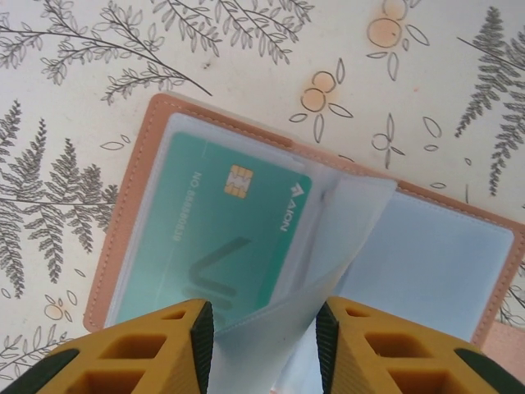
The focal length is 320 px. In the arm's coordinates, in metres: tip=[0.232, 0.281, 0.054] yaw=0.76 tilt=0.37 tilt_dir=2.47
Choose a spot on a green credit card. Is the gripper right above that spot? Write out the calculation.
Green credit card: pixel (221, 239)
Spot straight below the gripper: (265, 314)
Gap right in the picture ~ -0.018 m
Gap up in the picture ~ 0.016 m
Picture right, in the arm's axes = (cos(yaw), sin(yaw)) = (cos(0.76), sin(0.76)) = (0.725, 0.689)
Picture up, in the arm's axes = (-sin(yaw), cos(yaw)) = (-0.689, 0.725)
Move = gap right * picture right + gap up * picture up = -0.018 * (0.725, 0.689) + 0.016 * (-0.689, 0.725) = (-0.024, -0.001) m
New position = tip + move = (0.232, 0.281) + (-0.024, -0.001) = (0.208, 0.280) m
Length of the move = sqrt((-0.024)**2 + (-0.001)**2) = 0.024 m
Lined up (within 0.02 m)? 0.024 >= 0.02, so no
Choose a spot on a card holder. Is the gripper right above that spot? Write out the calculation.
Card holder: pixel (137, 198)
Spot straight below the gripper: (265, 314)
Gap right in the picture ~ -0.055 m
Gap up in the picture ~ 0.030 m
Picture right, in the arm's axes = (cos(yaw), sin(yaw)) = (cos(0.76), sin(0.76)) = (0.725, 0.689)
Picture up, in the arm's axes = (-sin(yaw), cos(yaw)) = (-0.689, 0.725)
Move = gap right * picture right + gap up * picture up = -0.055 * (0.725, 0.689) + 0.030 * (-0.689, 0.725) = (-0.061, -0.016) m
New position = tip + move = (0.232, 0.281) + (-0.061, -0.016) = (0.171, 0.265) m
Length of the move = sqrt((-0.061)**2 + (-0.016)**2) = 0.063 m
Lined up (within 0.02 m)? 0.063 >= 0.02, so no
